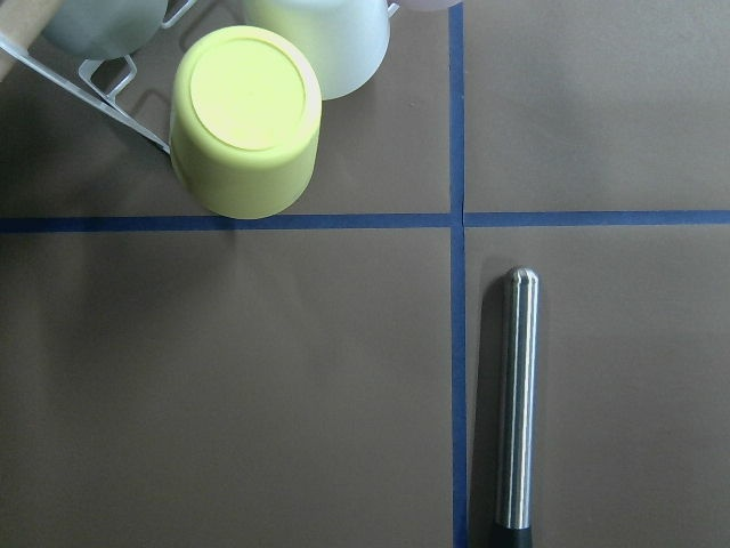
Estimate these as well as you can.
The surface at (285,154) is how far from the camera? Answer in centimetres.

20.9cm

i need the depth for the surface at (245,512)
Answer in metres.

0.366m

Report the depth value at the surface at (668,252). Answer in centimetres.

36.9cm

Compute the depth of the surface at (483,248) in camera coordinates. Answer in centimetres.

36.5cm

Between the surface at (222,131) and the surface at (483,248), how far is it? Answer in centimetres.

21.6cm

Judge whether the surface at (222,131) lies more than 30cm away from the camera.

no

